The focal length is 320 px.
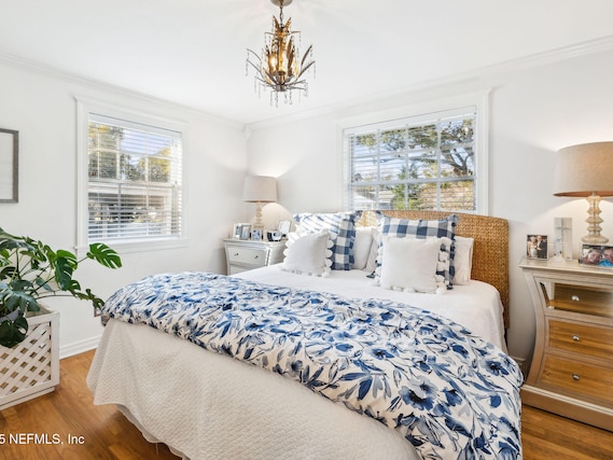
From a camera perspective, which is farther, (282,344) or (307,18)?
(307,18)

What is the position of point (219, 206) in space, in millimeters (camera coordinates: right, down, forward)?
(-1069, -291, 4000)

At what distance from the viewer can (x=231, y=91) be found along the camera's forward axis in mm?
3097

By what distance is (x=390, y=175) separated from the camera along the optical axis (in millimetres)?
3209

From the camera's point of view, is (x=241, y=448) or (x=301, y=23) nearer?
(x=241, y=448)

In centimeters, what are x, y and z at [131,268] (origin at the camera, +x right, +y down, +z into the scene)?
(-171, 38, 321)

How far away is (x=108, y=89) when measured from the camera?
118 inches

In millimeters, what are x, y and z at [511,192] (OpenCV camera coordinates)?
(1621, -298, 2551)

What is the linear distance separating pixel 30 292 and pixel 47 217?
34.6 inches

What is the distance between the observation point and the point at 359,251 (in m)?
2.78

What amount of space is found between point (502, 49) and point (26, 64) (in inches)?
140

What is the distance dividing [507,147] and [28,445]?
12.0ft

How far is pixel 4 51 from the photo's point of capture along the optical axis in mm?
2386

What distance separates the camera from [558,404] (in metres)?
1.97

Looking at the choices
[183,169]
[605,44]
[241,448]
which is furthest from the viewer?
[183,169]

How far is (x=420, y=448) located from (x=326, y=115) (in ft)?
10.8

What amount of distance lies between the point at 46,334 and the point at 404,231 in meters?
2.65

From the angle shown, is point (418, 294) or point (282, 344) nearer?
point (282, 344)

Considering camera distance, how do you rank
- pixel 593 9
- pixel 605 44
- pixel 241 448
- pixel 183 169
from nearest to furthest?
1. pixel 241 448
2. pixel 593 9
3. pixel 605 44
4. pixel 183 169

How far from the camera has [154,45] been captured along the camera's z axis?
2283 mm

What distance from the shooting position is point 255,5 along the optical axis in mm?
1874

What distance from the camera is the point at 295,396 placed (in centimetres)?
106

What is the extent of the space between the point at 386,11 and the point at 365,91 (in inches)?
45.7
